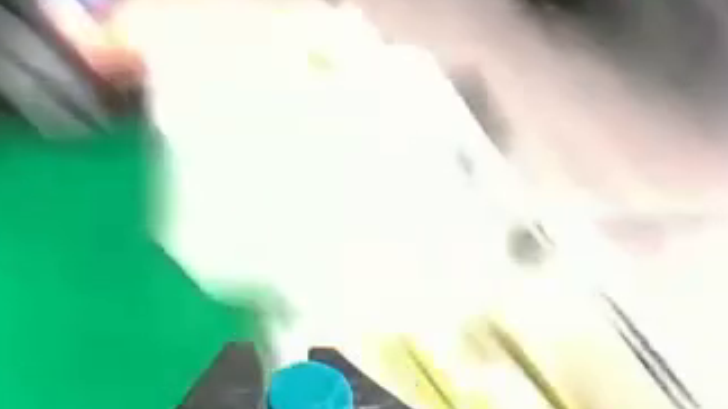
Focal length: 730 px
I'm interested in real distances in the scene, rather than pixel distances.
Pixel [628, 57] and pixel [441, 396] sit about 320.6 centimetres from each other.
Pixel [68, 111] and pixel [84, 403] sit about 21.9 centimetres from each other.
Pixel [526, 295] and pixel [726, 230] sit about 240.4 centimetres from each other.
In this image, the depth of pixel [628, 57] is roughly 334.6 centimetres.
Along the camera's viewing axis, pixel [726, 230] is 258.0 centimetres out.
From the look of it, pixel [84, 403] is 32.3 centimetres from the camera.
